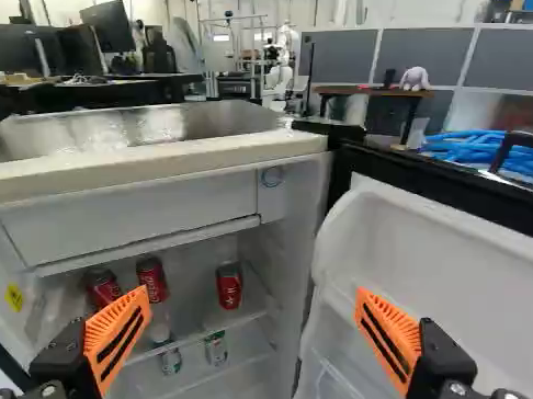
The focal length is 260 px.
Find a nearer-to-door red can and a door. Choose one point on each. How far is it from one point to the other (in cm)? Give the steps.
Nearer-to-door red can: pixel (228, 286), depth: about 56.1 cm
Door: pixel (439, 263), depth: about 26.4 cm
Offset across the image: about 25.3 cm
Depth offset = 56.1 - 26.4 = 29.7 cm
Total distance = sqrt(offset across the image^2 + depth offset^2) = sqrt(25.3^2 + 29.7^2) = 39.0 cm
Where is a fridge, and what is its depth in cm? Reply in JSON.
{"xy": [144, 166], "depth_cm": 25.4}
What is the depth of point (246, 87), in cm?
516.6
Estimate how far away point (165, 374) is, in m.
0.645
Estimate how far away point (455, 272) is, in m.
0.252
